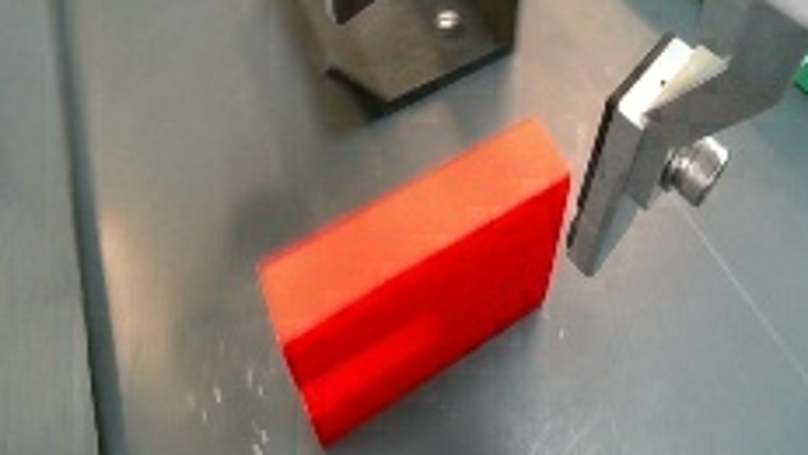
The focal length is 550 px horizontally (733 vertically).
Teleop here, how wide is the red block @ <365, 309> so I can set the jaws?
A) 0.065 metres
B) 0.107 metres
A)
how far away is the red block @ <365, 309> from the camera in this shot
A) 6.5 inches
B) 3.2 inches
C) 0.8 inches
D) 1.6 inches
A)
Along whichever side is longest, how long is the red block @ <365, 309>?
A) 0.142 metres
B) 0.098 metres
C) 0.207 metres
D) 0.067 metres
B)
